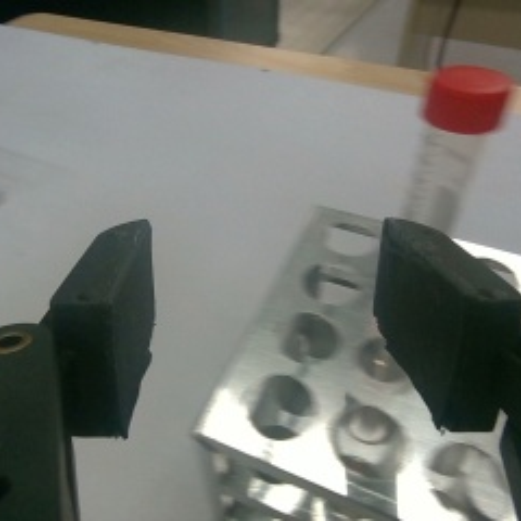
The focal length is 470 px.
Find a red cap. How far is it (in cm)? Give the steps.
Location: (469, 90)
Edge pixels: (430, 90), (502, 108)
Size in pixels = √((502 − 430)² + (108 − 90)²) = 74 px
Real size ≈ 1.8 cm
Depth = focal length × real size ÷ size in pixels = 470 × 1.8 ÷ 74 = 11.4 cm
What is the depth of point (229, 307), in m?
0.242
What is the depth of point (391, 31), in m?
2.327
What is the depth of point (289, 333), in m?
0.141
